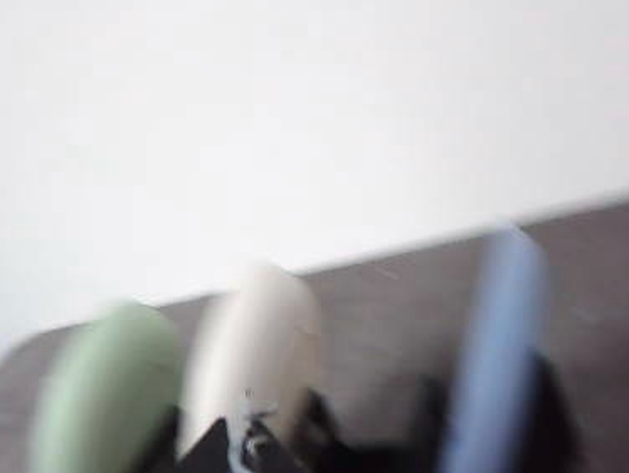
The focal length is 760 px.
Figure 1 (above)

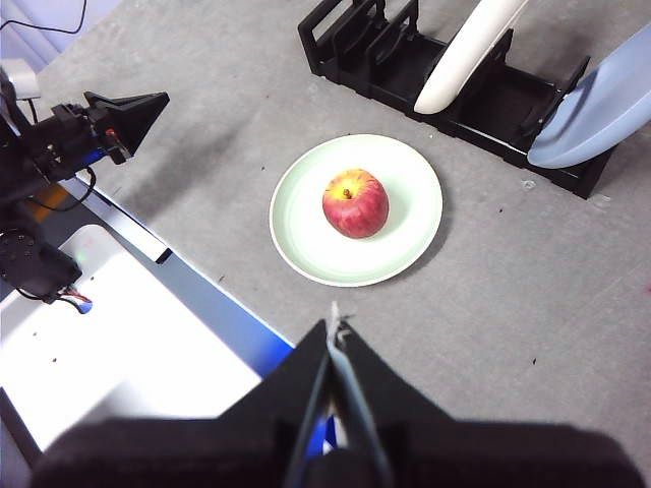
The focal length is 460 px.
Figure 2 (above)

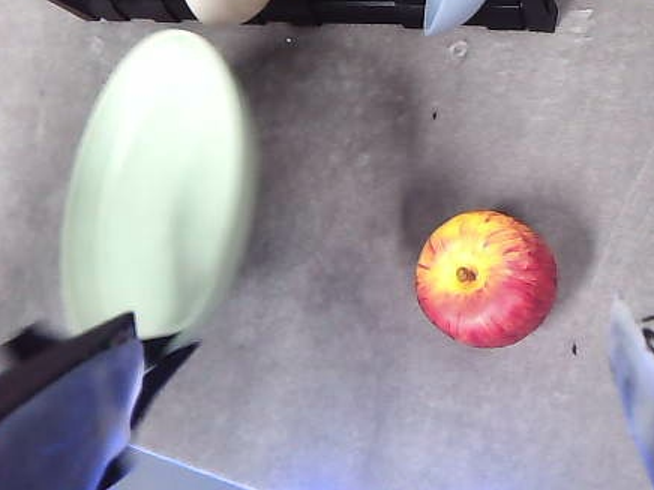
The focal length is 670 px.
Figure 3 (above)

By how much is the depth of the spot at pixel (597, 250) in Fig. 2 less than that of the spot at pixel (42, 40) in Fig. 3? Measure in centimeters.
14.1
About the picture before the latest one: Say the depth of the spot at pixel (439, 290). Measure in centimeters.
48.6
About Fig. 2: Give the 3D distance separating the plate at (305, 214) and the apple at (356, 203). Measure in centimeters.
9.9
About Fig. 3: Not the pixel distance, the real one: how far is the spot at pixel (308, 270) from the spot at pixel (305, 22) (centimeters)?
17.5
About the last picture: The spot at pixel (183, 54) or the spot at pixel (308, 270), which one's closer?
spot at pixel (183, 54)
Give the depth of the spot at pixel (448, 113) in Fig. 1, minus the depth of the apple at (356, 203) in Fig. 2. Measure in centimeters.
31.1
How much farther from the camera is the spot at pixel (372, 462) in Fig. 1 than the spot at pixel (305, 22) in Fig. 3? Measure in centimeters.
9.1
